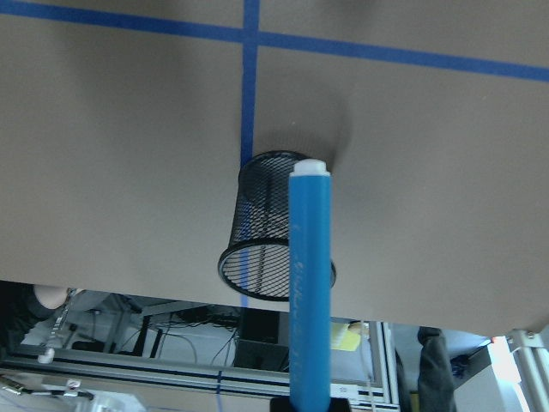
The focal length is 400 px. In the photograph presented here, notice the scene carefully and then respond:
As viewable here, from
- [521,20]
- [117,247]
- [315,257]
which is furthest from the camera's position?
[117,247]

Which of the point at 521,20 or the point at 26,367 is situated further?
the point at 26,367

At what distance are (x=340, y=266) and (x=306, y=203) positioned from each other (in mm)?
365

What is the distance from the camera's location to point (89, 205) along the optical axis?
0.422 meters

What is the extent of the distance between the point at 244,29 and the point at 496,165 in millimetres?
232

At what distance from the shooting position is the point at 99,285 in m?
0.564

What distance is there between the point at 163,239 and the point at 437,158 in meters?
0.306

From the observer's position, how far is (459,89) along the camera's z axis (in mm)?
279

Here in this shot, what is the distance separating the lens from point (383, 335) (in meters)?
1.184

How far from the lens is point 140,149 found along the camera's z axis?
1.158 ft

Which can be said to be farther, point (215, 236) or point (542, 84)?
point (215, 236)

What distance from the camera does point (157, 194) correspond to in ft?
1.307

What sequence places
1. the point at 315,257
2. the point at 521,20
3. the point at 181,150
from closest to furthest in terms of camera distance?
1. the point at 315,257
2. the point at 521,20
3. the point at 181,150

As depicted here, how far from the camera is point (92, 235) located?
18.34 inches

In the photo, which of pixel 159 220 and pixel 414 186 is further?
pixel 159 220

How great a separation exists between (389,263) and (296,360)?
354mm

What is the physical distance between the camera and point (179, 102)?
309 millimetres

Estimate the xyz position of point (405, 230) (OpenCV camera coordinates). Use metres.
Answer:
(0.135, 0.027, 0.410)

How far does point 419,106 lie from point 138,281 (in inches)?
16.75

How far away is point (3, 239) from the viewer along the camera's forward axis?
49.1 centimetres

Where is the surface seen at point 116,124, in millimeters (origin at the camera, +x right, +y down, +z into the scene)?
(-133, -68, 332)

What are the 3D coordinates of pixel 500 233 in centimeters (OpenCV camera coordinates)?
(22.8, 2.9, 39.9)

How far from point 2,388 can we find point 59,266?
83.7cm
